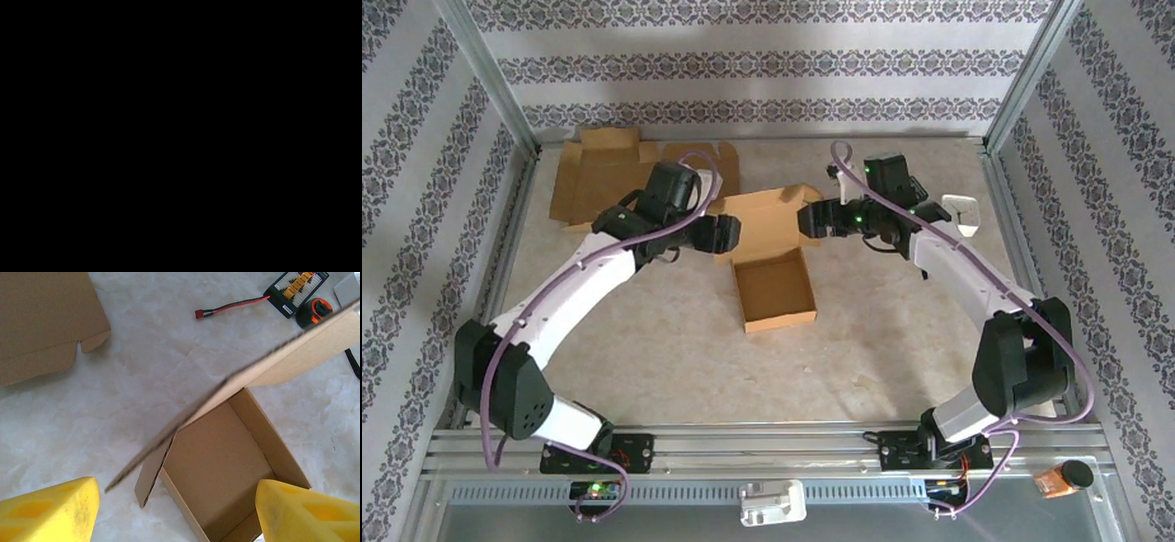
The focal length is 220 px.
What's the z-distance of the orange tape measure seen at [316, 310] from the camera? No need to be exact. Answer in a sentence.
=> The camera sees the orange tape measure seen at [316, 310] at a depth of 38cm.
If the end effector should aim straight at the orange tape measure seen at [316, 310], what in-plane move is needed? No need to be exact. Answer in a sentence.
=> For the TCP to aim directly at the orange tape measure seen at [316, 310], the required in-plane correction is 24cm right and 6cm up.
